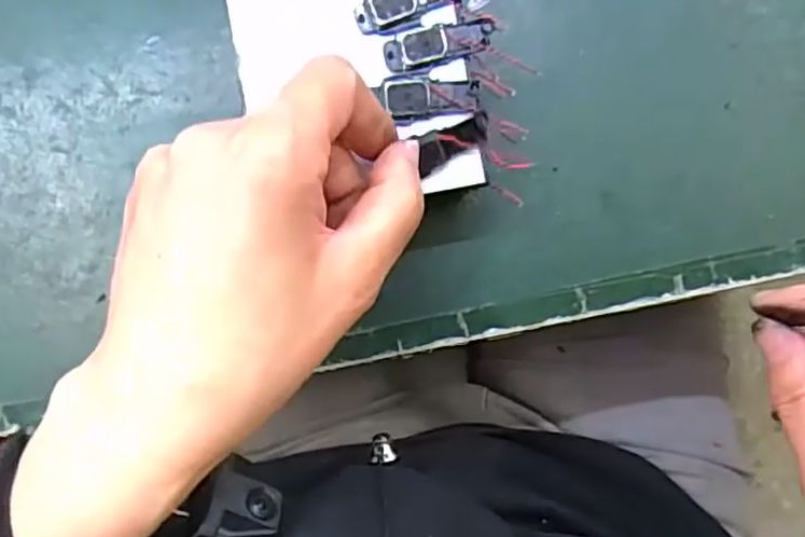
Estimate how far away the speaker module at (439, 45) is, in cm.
26.0
